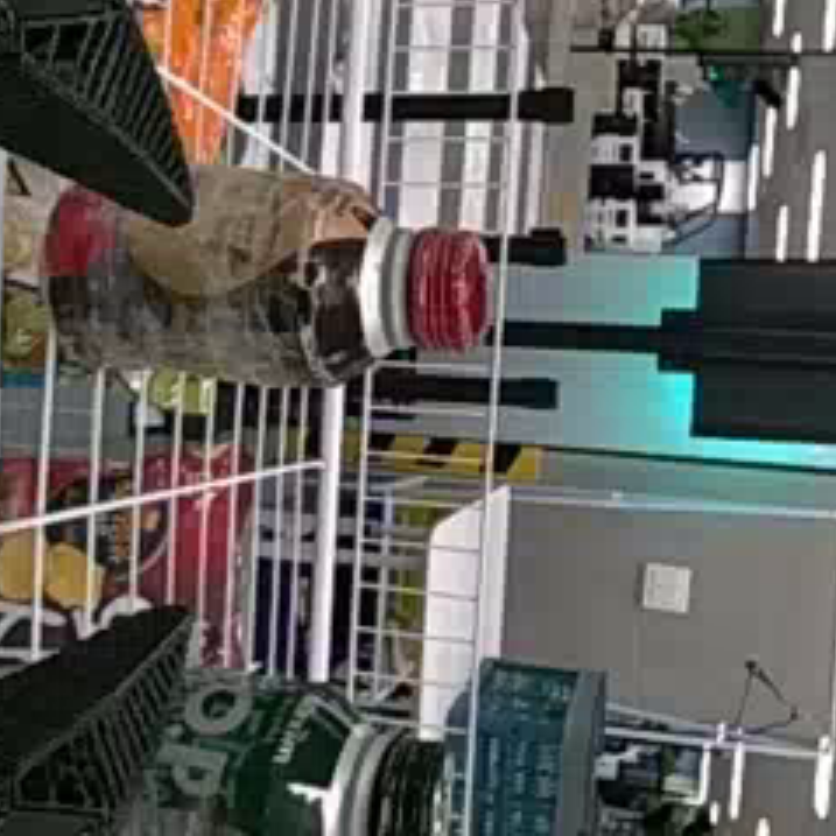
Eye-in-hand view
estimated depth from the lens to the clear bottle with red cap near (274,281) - 21.2 cm
